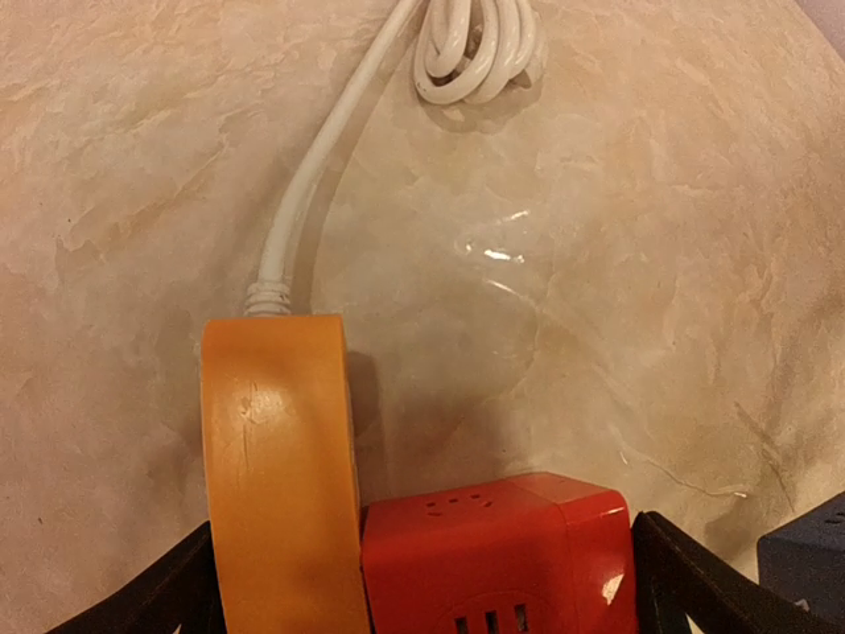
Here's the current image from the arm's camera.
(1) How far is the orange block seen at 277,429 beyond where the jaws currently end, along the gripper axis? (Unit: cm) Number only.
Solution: 0.7
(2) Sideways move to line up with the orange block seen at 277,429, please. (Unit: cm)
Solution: 3.0 to the left
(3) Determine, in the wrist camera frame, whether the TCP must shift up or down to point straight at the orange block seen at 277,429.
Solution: up
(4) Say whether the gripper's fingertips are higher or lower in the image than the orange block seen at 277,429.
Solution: lower
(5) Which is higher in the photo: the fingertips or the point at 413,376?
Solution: the point at 413,376
